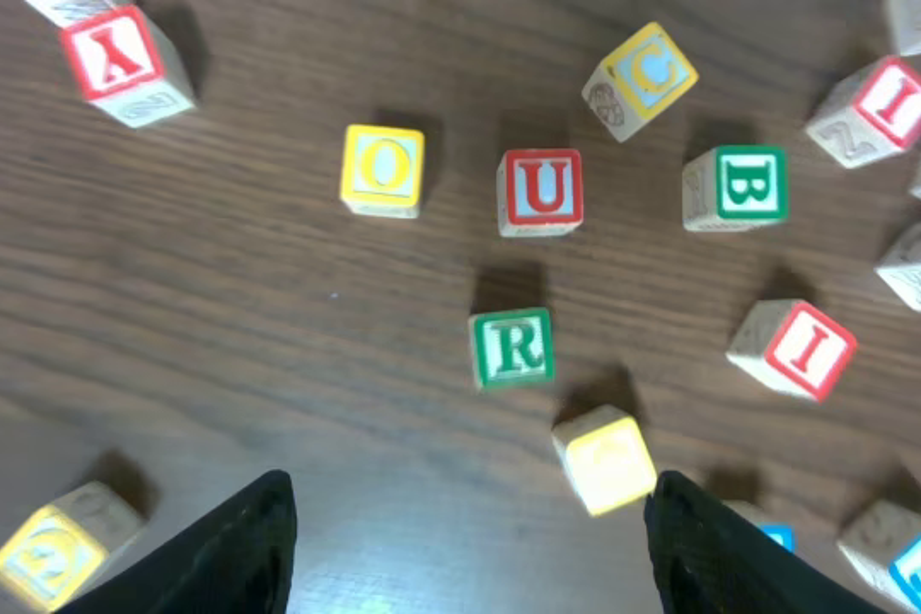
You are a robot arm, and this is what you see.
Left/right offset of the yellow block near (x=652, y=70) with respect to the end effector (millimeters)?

right 73

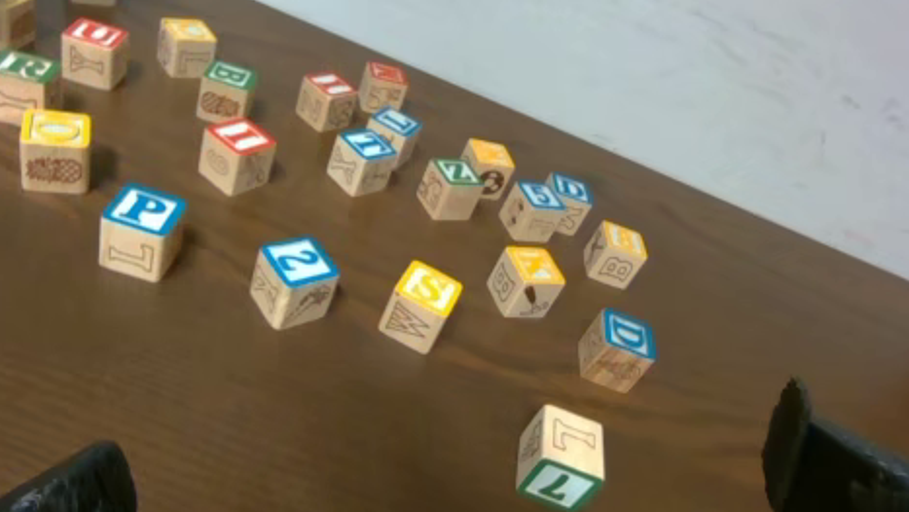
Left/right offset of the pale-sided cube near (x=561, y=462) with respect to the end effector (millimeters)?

right 53

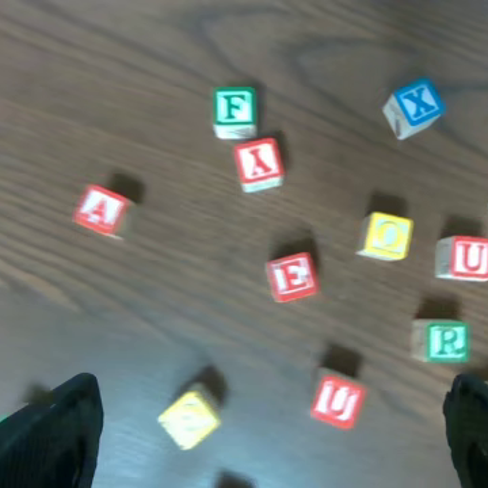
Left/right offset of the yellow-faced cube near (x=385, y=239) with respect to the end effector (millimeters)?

right 83

